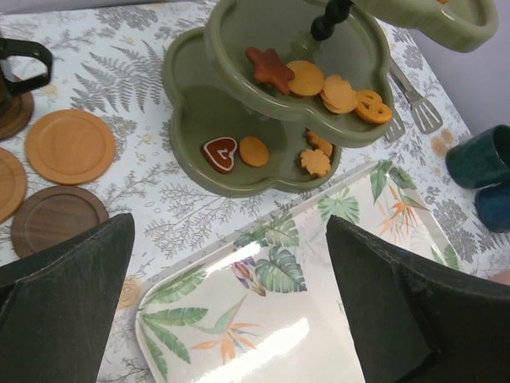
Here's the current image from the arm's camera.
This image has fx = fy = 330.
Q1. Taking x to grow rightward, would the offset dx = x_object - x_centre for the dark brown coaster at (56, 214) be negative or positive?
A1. negative

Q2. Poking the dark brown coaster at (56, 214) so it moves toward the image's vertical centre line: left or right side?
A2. left

